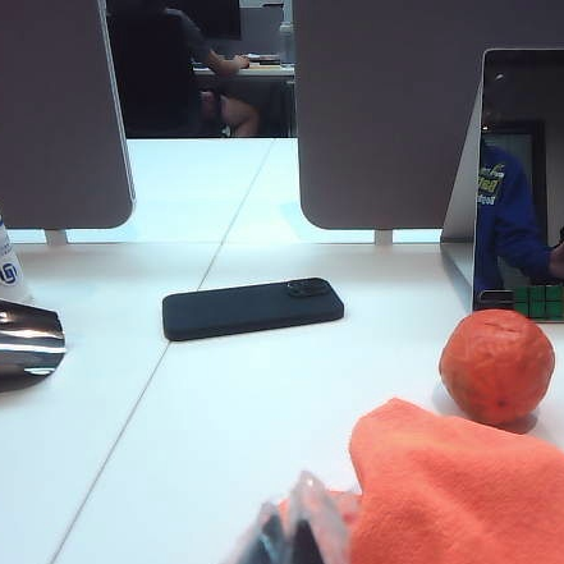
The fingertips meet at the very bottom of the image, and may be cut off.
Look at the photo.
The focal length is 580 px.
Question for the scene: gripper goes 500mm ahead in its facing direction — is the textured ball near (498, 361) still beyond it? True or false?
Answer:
false
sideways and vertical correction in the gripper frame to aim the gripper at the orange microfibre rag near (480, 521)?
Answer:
right 70mm; down 131mm
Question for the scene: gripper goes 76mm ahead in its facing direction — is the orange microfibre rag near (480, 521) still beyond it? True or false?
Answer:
true
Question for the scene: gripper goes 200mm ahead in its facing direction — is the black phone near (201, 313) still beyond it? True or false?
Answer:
true
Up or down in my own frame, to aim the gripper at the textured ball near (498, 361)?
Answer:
down
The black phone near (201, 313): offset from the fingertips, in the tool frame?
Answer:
left 121mm; down 178mm; forward 389mm
